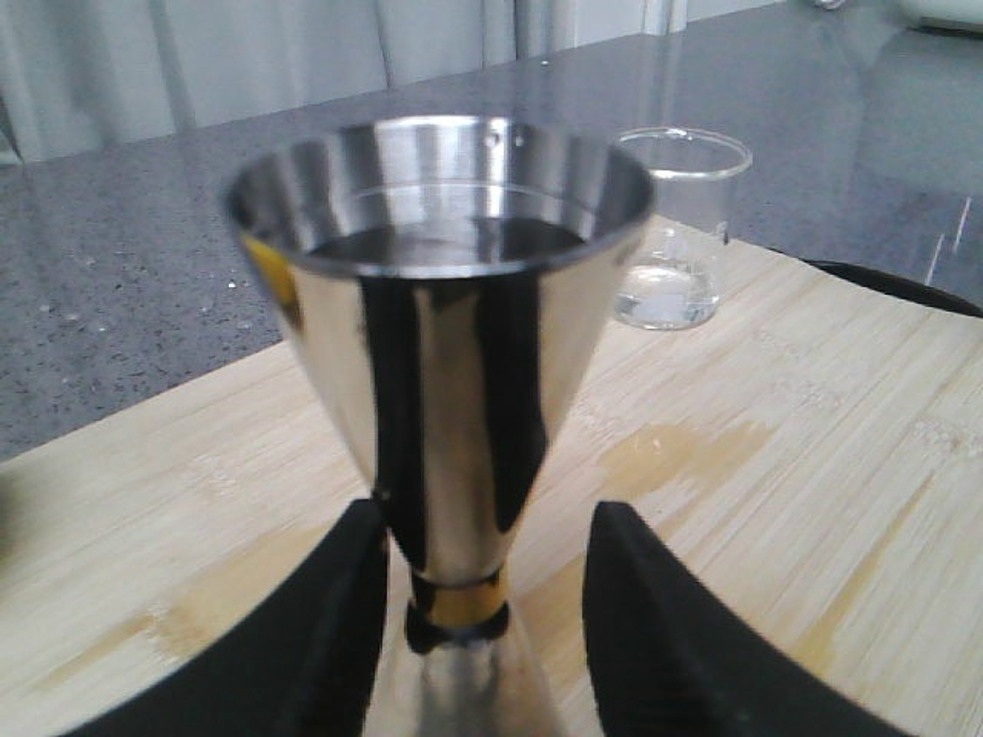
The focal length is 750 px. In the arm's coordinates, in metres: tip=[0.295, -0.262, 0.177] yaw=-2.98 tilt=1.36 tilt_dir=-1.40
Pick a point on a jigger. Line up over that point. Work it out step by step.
Jigger: at (446, 307)
Going straight down, the gripper lands at: (489, 552)
Error right in the picture ≈ -0.004 m
Error up in the picture ≈ -0.025 m (measured parallel to the ground, though from here the point appears above the landing spot)
Picture right, in the arm's axes = (cos(yaw), sin(yaw)) = (cos(-2.98), sin(-2.98)) = (-0.987, -0.161)
Picture up, in the arm's axes = (-sin(yaw), cos(yaw)) = (0.161, -0.987)
Move = error right × picture right + error up × picture up = -0.004 × (-0.987, -0.161) + (-0.025) × (0.161, -0.987) = (0.000, 0.025) m
Target = tip + move = (0.295, -0.262) + (0.000, 0.025) = (0.295, -0.237) m
Length of the move = √(0.000² + 0.025²) = 0.025 m
Lined up already (within 0.02 m)? 0.025 ≥ 0.02, so no
